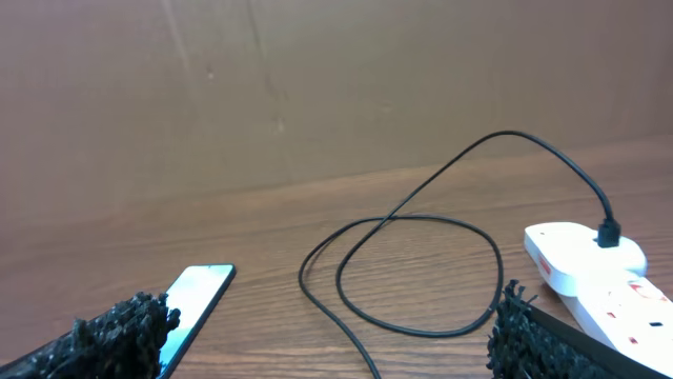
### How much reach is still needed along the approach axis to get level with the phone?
25.4 centimeters

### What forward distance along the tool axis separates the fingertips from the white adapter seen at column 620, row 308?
12.5 centimeters

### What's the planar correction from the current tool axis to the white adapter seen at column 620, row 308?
right by 21.8 centimeters; down by 11.9 centimeters

